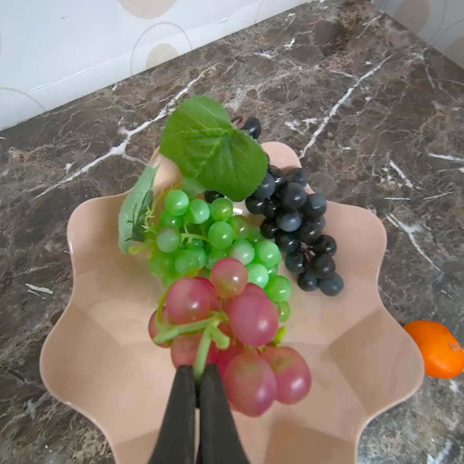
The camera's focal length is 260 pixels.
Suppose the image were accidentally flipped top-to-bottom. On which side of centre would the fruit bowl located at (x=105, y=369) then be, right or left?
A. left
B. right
A.
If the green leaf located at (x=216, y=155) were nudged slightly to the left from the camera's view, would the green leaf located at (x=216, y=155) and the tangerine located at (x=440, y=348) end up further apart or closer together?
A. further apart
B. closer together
A.
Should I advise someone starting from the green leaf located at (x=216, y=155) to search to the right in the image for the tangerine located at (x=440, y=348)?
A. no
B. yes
B.
